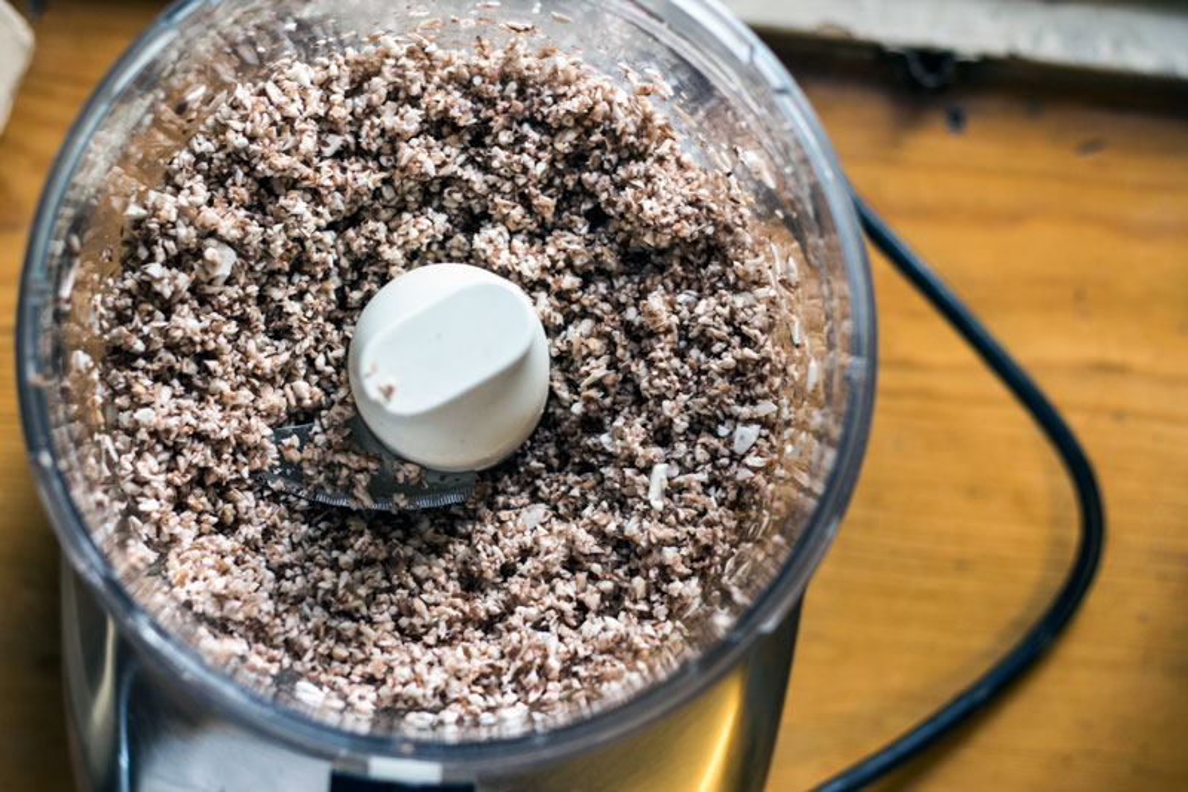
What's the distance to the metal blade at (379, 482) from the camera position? about 0.471 meters
